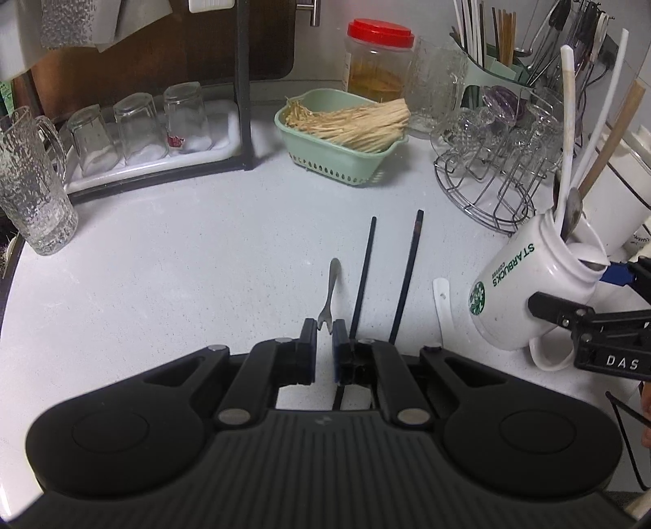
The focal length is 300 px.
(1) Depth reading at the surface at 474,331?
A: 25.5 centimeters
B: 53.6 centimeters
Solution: A
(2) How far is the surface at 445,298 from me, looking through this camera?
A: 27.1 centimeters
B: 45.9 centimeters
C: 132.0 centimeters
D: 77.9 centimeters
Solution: A
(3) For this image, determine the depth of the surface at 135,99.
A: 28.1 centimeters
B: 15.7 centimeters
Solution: A
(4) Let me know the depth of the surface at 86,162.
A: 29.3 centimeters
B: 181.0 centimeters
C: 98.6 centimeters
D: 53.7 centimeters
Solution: A
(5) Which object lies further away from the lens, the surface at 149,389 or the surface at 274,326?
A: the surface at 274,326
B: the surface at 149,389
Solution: A
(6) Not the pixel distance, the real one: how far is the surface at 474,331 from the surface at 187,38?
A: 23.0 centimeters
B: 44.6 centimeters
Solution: B
